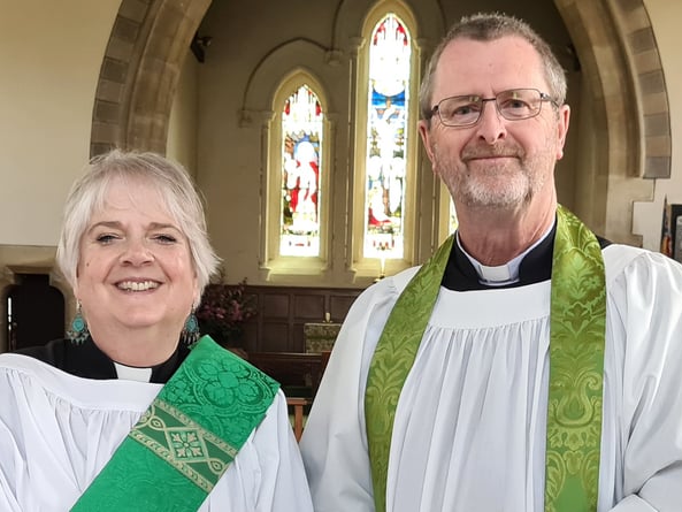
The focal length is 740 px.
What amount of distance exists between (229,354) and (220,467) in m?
0.28

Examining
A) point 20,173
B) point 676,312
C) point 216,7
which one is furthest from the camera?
point 216,7

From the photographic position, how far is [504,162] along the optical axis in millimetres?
1502

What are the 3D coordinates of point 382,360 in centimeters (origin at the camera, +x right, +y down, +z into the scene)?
(9, 23, 167)

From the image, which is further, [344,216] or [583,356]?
[344,216]

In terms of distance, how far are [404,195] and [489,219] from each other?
841 centimetres

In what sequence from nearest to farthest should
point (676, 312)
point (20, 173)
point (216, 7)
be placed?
point (676, 312), point (20, 173), point (216, 7)

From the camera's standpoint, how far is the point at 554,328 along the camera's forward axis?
5.08 feet

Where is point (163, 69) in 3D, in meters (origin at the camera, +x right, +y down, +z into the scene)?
(-1.60, -1.69, 6.70)

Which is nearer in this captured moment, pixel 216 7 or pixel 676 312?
pixel 676 312

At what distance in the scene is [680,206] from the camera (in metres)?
6.48

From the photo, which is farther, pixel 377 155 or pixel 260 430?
pixel 377 155

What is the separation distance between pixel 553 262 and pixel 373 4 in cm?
878

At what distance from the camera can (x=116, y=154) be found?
1.60 meters

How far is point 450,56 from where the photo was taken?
1575mm

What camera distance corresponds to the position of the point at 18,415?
4.67 feet

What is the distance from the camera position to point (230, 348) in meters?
8.34

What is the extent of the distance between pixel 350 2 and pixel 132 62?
4.11 meters

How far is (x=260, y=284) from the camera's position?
9648 millimetres

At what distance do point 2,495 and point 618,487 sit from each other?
1146 mm

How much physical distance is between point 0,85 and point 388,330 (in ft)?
19.1

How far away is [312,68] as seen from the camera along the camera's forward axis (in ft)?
32.0

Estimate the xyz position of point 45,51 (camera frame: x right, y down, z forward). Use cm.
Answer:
(-255, -177, 637)
